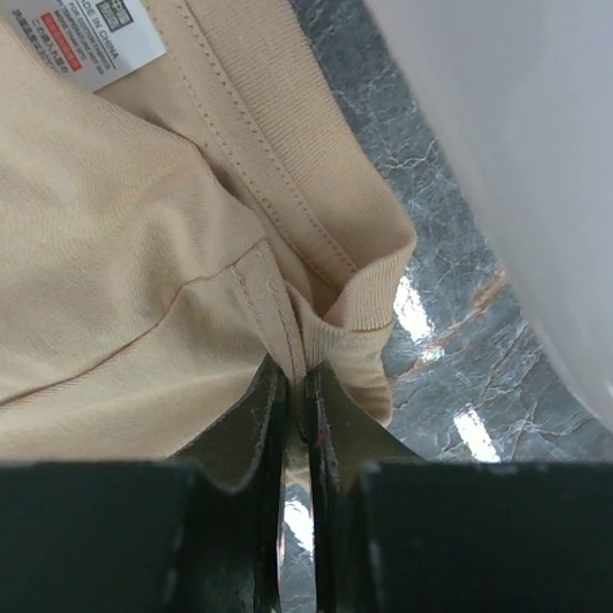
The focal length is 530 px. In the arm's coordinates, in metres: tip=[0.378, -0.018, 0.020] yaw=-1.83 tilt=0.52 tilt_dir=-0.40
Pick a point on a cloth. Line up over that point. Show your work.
Cloth: at (96, 259)
Going straight down, the gripper lands at: (297, 364)
Gap right in the image: about -0.053 m
Gap up in the image: about 0.032 m
Image right, in the arm's axes = (cos(yaw), sin(yaw)) = (cos(-1.83), sin(-1.83)) = (-0.256, -0.967)
Image up, in the arm's axes = (-sin(yaw), cos(yaw)) = (0.967, -0.256)
Move = gap right * image right + gap up * image up = -0.053 * (-0.256, -0.967) + 0.032 * (0.967, -0.256) = (0.045, 0.043) m
Goal = tip + move = (0.378, -0.018) + (0.045, 0.043) = (0.423, 0.025) m
Length of the move = sqrt(0.045^2 + 0.043^2) = 0.062 m
Already lined up (within 0.02 m)? 0.062 >= 0.02, so no
